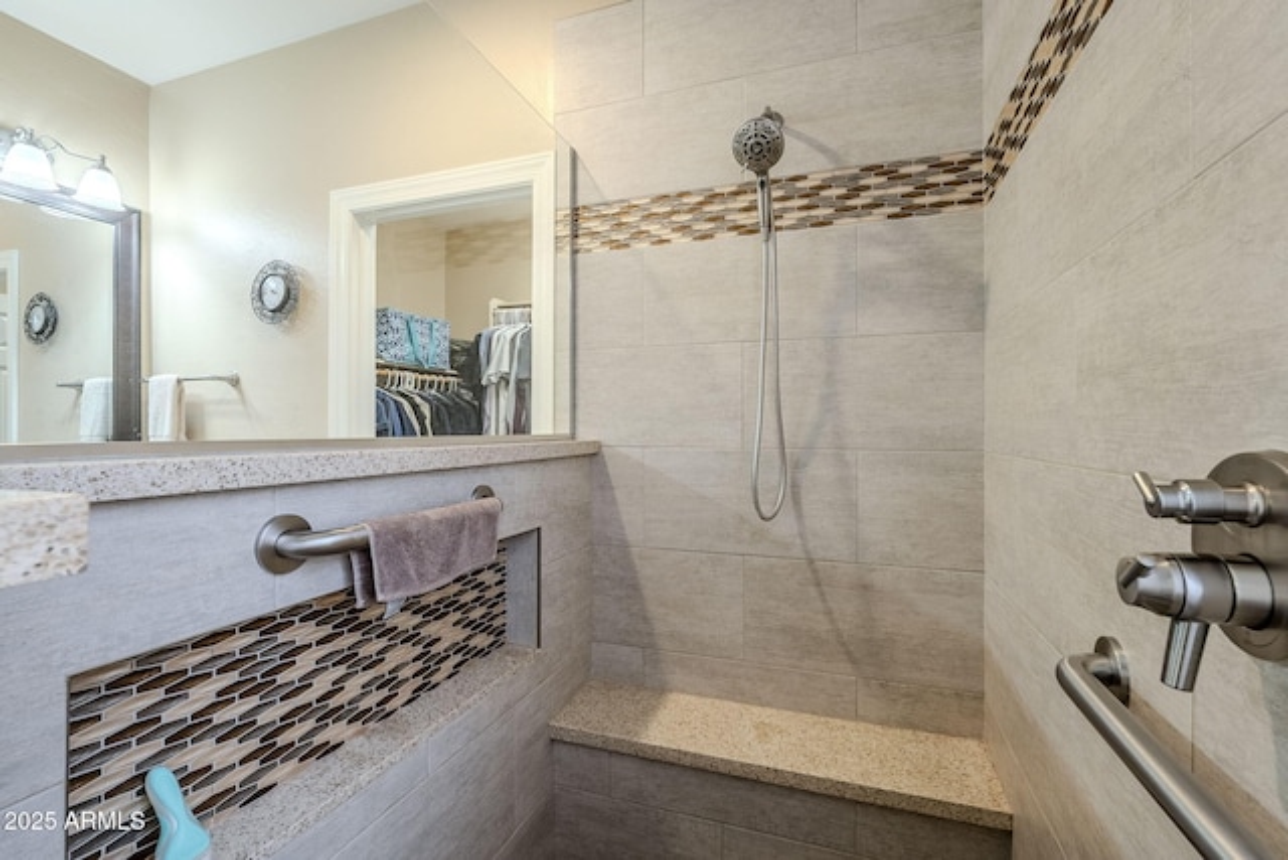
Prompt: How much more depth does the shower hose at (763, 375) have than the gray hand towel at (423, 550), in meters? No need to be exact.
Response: 0.5 m.

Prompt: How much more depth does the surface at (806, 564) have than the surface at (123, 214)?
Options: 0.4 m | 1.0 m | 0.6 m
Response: 0.6 m

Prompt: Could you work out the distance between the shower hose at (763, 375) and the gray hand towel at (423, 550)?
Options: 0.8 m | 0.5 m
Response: 0.8 m

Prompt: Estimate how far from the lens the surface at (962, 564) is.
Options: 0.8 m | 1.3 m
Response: 1.3 m

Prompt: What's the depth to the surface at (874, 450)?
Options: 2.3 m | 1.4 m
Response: 1.4 m

